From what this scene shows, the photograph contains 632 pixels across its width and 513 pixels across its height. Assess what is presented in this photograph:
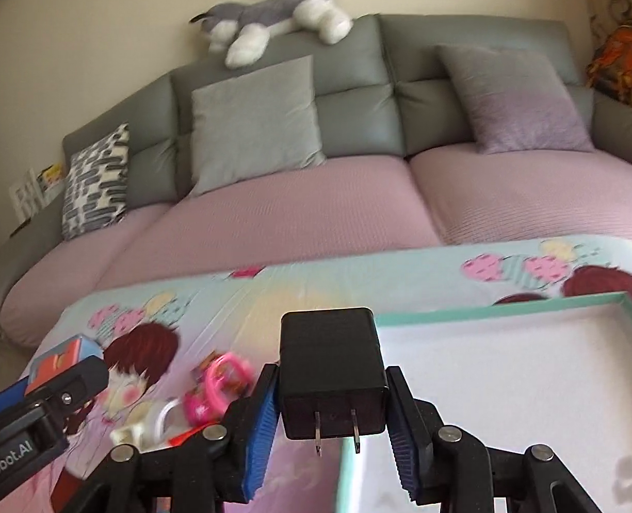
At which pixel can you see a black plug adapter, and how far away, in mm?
(333, 369), 104 mm

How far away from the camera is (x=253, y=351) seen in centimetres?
32.3

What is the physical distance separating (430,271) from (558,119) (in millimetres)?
725

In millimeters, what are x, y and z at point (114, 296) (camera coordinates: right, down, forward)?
(-384, 65, 512)

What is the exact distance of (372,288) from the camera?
1.196 ft

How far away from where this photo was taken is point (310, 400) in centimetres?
9.7

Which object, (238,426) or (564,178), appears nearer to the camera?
(238,426)

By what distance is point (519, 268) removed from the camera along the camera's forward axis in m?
0.33

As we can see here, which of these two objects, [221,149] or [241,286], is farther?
[221,149]

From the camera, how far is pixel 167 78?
3.423ft

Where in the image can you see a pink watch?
[222,380]

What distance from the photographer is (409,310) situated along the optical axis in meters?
0.32

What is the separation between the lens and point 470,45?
739mm

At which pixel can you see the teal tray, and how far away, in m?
[519, 380], 0.213 m

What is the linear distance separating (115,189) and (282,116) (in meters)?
0.66

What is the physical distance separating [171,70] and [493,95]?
1180mm

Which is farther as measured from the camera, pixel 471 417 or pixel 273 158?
pixel 273 158

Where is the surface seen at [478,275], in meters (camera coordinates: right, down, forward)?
(0.191, 0.019, 0.339)

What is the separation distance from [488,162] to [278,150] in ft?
1.75

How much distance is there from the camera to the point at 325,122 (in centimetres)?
89.6
